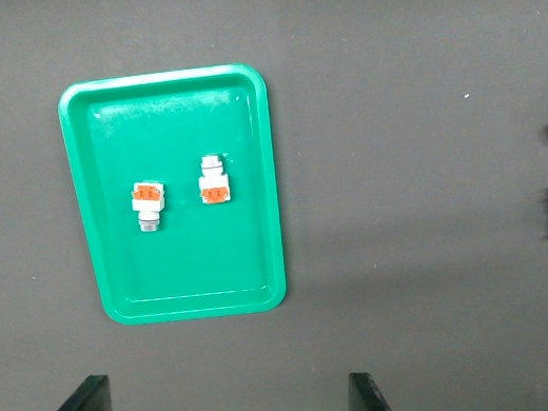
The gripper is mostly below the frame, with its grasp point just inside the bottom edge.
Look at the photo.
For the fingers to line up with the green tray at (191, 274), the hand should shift 3 in left.
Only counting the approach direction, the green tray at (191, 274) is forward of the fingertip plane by 17 in.
